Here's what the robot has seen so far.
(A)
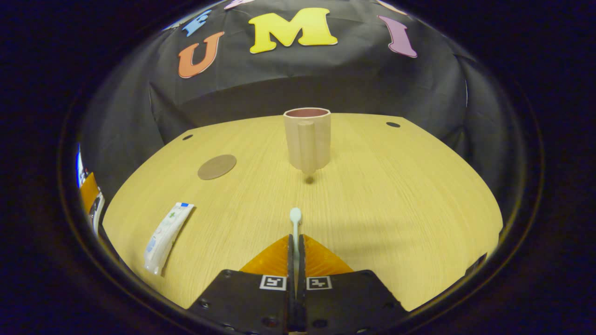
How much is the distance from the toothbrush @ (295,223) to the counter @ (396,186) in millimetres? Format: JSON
{"value_mm": 174}

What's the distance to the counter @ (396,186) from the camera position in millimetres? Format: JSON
{"value_mm": 207}

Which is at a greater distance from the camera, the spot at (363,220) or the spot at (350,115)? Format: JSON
{"value": "spot at (350,115)"}

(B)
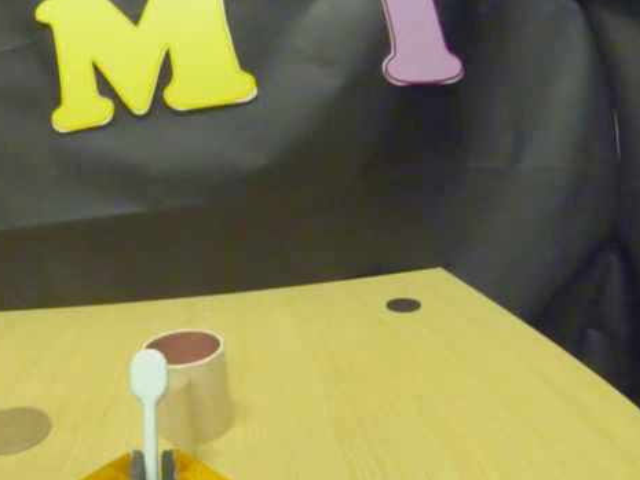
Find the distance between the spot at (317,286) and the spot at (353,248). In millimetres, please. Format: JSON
{"value_mm": 96}

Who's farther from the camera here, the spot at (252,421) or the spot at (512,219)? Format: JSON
{"value": "spot at (512,219)"}

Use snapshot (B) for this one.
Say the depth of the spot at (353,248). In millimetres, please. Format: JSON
{"value_mm": 762}

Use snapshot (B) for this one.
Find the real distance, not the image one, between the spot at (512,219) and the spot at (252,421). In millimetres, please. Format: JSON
{"value_mm": 623}

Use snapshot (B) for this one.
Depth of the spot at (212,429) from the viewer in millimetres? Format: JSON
{"value_mm": 358}

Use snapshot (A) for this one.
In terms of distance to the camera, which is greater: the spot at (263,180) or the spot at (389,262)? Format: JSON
{"value": "spot at (263,180)"}

